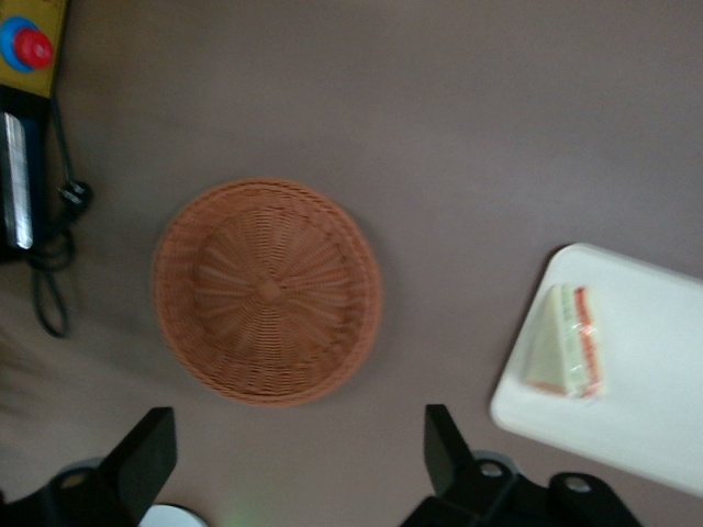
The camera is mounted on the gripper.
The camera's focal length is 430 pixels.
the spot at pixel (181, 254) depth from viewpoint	0.561 m.
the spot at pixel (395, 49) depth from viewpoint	0.529 m.
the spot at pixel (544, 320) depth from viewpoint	0.562 m.
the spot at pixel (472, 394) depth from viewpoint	0.590 m.
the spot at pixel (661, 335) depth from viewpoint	0.550 m.
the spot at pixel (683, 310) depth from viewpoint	0.543 m.
